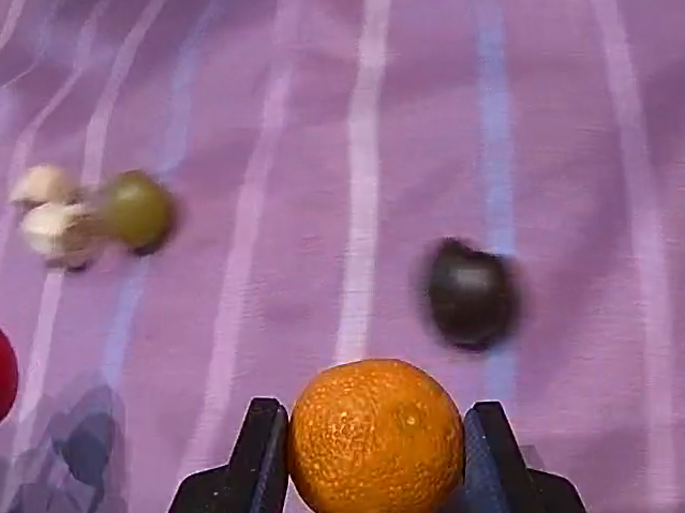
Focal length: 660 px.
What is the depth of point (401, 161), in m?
0.208
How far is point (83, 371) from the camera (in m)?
0.212
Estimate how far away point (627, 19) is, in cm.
20.3
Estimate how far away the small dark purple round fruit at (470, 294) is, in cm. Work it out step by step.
True span: about 2.6 cm
Opposite edges: (451, 344), (488, 252)
Span in the image = sqrt((488 - 451)^2 + (344 - 252)^2) = 99 px
Distance from the camera = focal length * true span / span in the image = 660 * 2.6 / 99 = 17.3 cm
